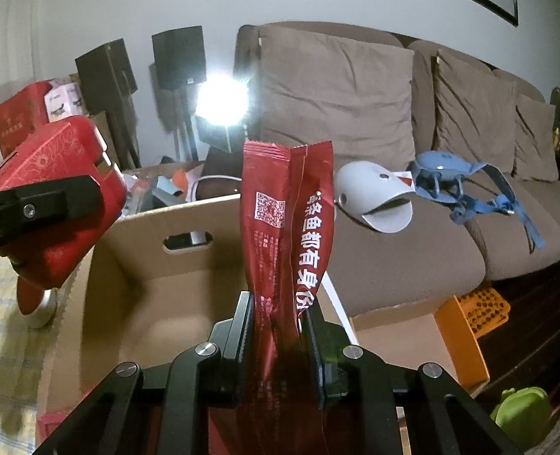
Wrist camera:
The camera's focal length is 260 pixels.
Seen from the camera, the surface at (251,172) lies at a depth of 6.4 in.
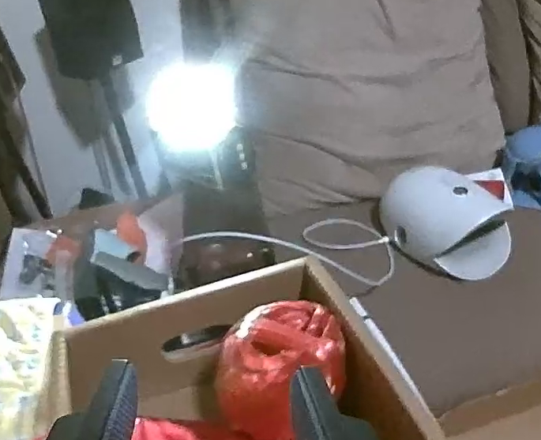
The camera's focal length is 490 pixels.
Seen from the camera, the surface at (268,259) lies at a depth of 21.1 in.
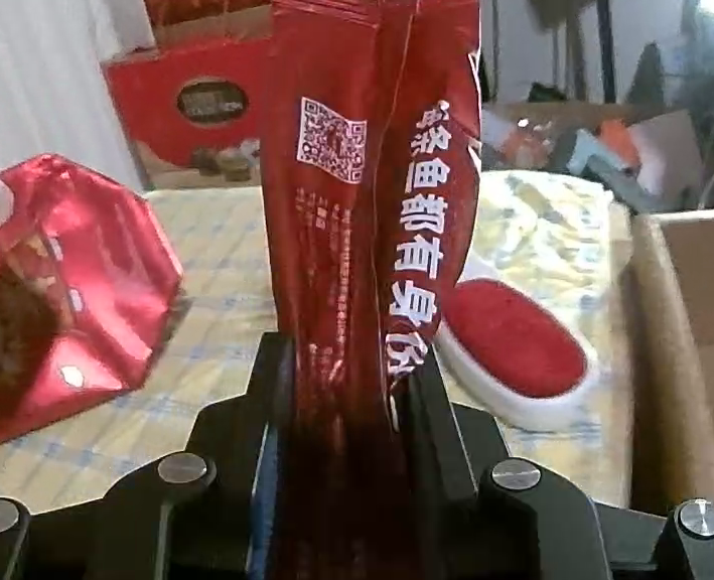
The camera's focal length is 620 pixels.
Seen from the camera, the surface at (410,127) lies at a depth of 5.3 in.
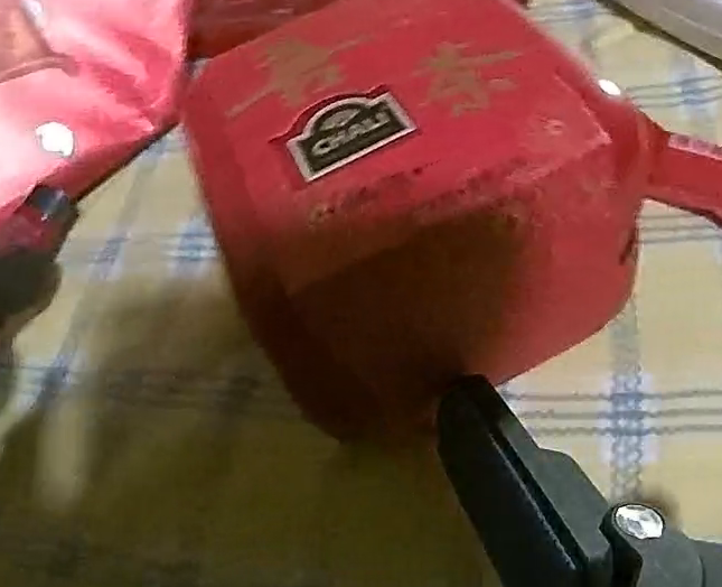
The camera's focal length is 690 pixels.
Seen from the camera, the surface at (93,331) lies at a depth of 7.1 in.
